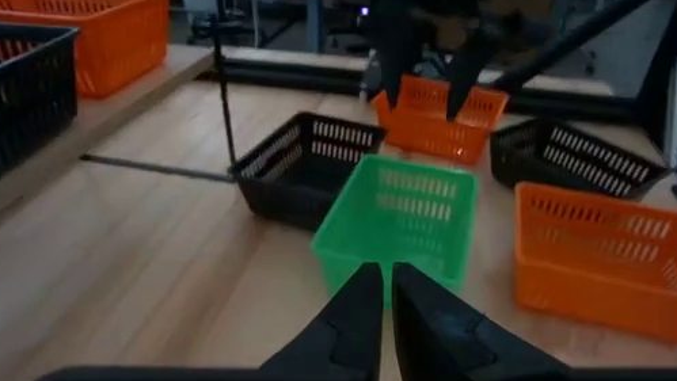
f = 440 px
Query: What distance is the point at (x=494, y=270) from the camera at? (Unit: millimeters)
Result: Roughly 396 mm.
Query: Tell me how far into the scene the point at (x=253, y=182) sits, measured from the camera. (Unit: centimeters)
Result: Its depth is about 42.6 cm.
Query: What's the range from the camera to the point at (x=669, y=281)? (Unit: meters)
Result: Somewhere near 0.374 m.
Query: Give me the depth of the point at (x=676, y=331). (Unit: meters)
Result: I'd say 0.317 m.
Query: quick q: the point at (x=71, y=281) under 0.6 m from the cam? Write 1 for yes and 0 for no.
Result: 1
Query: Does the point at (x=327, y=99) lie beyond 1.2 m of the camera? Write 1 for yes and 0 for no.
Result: 0
